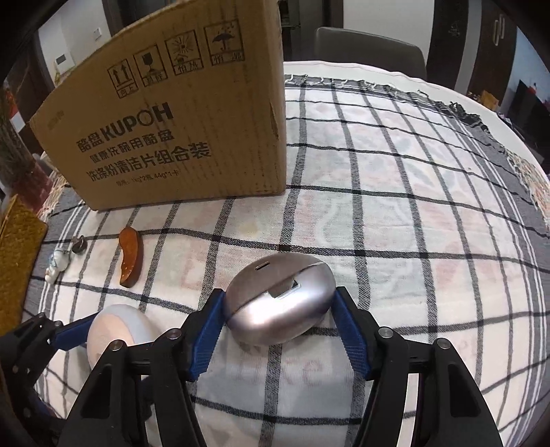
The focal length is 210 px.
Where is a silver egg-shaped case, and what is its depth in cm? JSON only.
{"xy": [280, 304], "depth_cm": 9.6}
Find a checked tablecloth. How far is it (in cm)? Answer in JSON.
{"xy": [413, 206], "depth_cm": 15.5}
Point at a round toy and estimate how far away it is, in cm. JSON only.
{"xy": [117, 332], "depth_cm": 9.0}
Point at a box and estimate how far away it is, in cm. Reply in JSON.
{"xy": [182, 131], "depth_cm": 11.0}
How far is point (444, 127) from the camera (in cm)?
22.8
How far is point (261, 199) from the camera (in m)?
0.17
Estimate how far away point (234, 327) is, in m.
0.10
